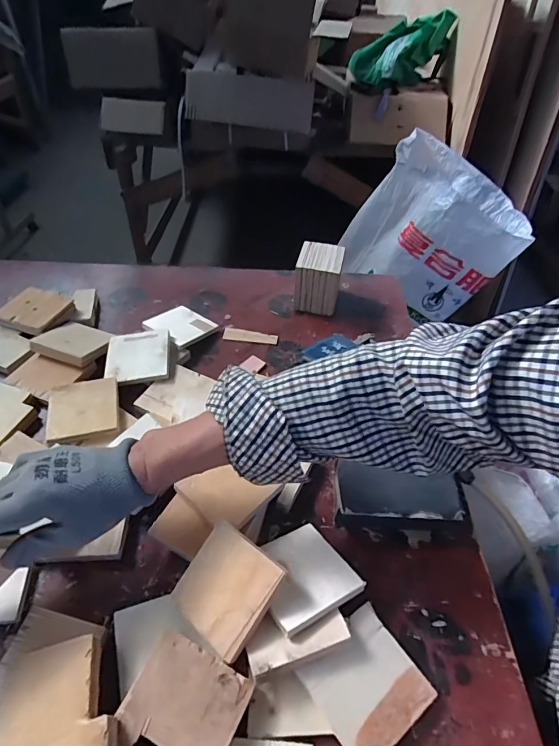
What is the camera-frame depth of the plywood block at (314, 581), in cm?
42.6
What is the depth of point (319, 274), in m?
0.723
